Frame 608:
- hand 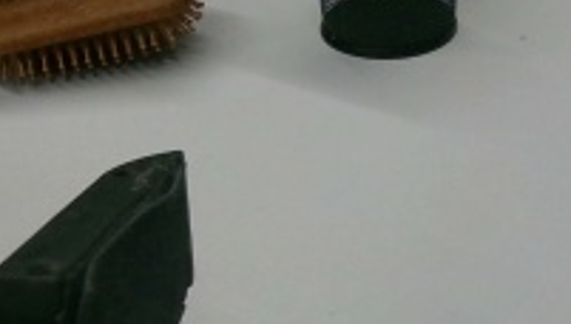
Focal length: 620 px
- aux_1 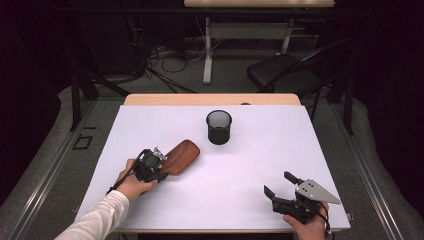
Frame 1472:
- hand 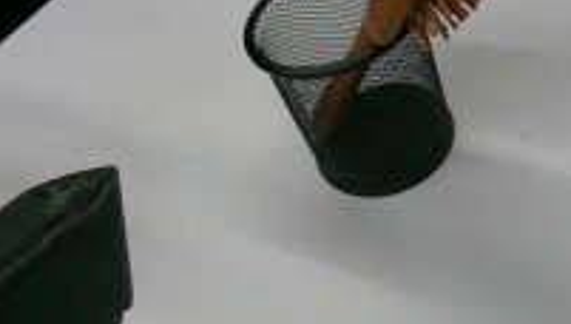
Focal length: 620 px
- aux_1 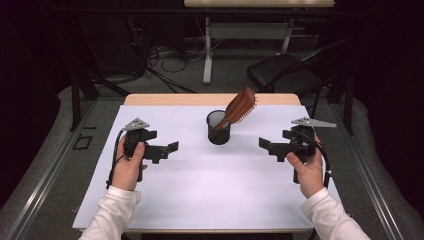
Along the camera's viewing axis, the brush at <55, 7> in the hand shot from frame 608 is 34 cm out.
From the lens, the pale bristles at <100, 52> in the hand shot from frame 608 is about 35 cm away.
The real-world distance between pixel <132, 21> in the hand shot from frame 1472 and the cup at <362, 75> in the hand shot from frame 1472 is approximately 34 cm.
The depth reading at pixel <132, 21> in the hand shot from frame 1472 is 56 cm.
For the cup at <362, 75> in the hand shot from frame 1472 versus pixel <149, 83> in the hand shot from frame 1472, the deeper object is pixel <149, 83> in the hand shot from frame 1472.
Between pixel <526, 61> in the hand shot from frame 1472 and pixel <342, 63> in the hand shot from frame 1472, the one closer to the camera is pixel <342, 63> in the hand shot from frame 1472.
